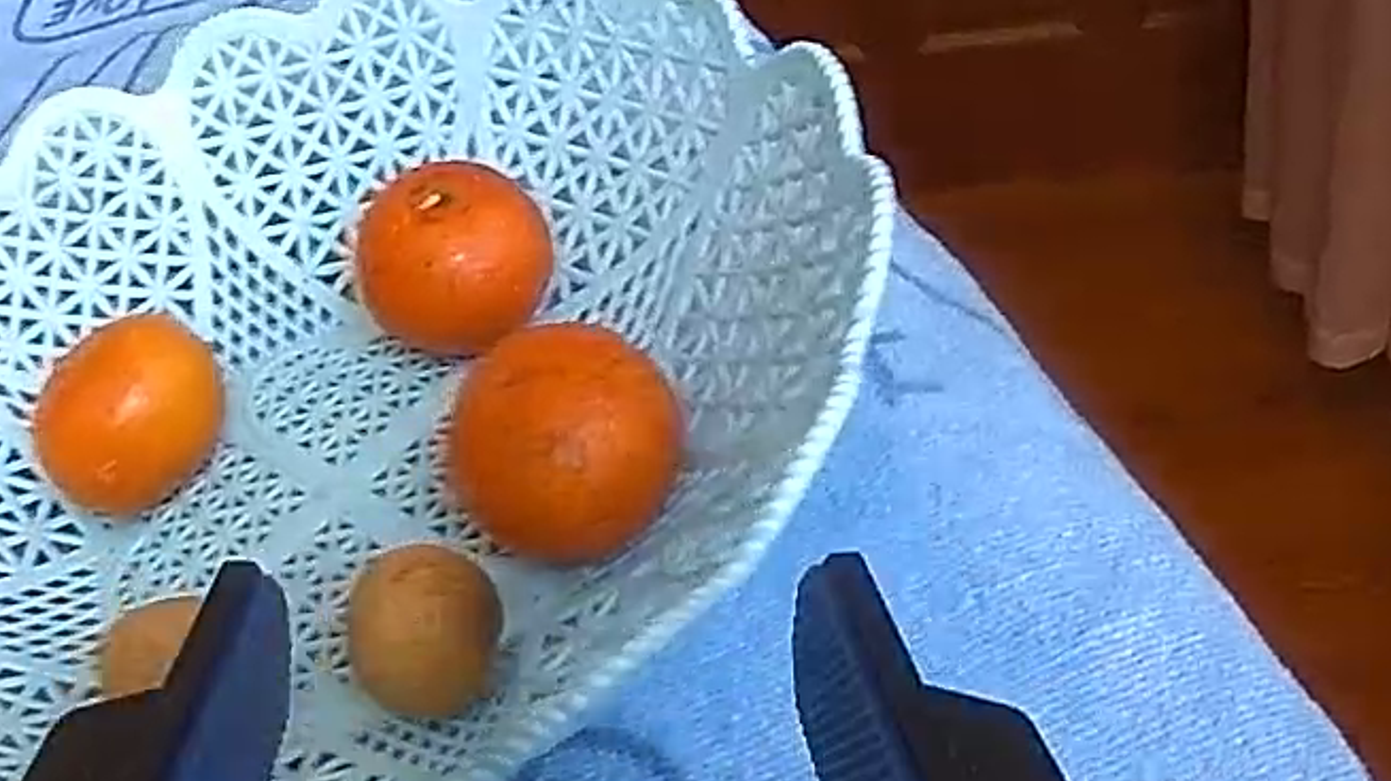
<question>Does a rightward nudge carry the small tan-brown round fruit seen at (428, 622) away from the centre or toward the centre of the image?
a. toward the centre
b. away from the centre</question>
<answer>a. toward the centre</answer>
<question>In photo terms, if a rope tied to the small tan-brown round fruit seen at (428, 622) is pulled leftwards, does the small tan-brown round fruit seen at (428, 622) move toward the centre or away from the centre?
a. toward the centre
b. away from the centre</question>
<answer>b. away from the centre</answer>
